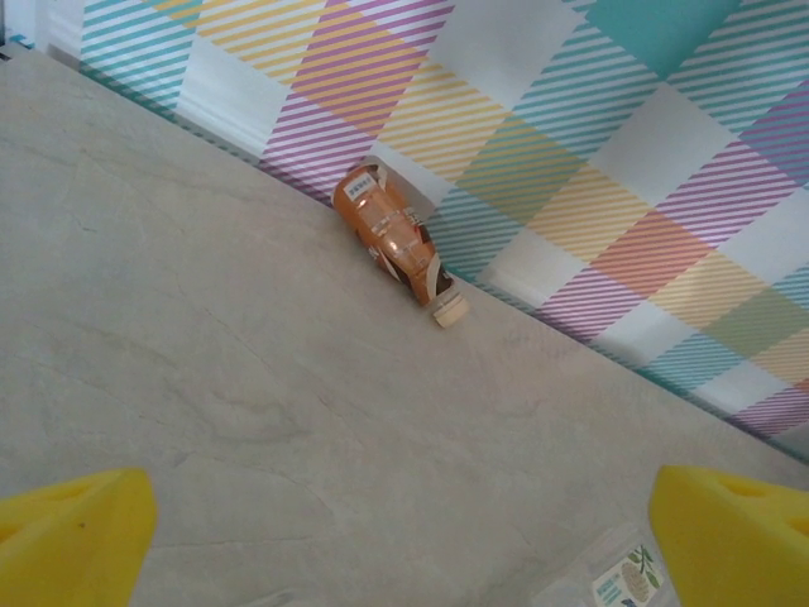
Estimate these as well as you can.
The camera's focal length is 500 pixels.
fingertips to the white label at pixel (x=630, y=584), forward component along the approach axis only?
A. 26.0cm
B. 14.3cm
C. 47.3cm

B. 14.3cm

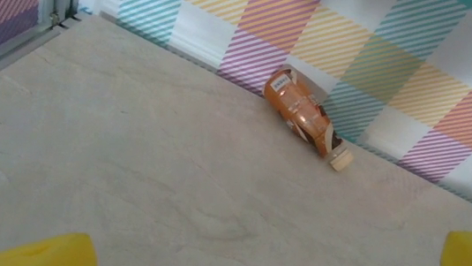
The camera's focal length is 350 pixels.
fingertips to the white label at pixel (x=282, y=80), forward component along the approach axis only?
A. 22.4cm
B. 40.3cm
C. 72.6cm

B. 40.3cm

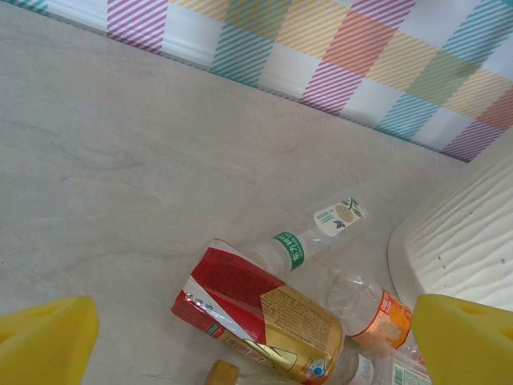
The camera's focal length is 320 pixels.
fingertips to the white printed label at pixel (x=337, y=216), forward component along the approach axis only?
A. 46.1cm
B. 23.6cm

B. 23.6cm

